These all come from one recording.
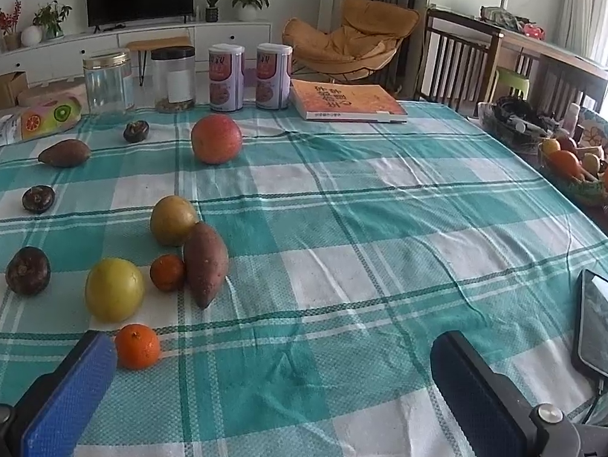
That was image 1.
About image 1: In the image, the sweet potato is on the left.
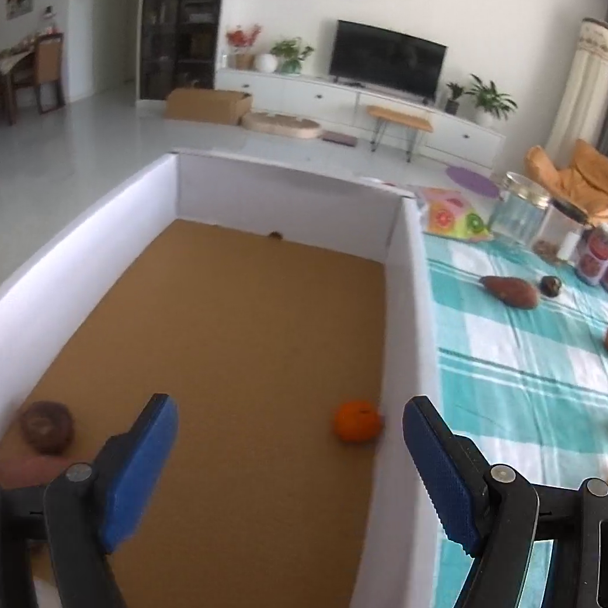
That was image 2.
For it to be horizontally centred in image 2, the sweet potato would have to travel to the right.
